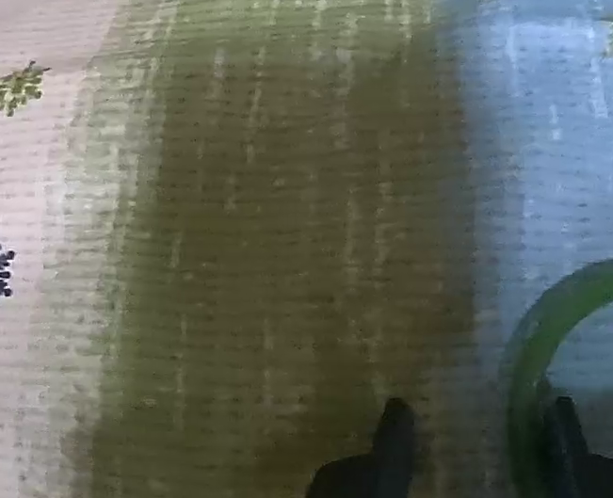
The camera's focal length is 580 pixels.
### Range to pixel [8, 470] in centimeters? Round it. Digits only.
13

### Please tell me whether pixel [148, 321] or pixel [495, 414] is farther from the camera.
pixel [148, 321]

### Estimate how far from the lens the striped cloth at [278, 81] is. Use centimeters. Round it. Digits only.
15

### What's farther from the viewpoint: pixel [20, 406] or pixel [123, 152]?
pixel [123, 152]

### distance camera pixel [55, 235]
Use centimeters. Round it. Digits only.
15

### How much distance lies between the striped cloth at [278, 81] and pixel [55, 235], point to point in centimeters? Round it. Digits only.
7

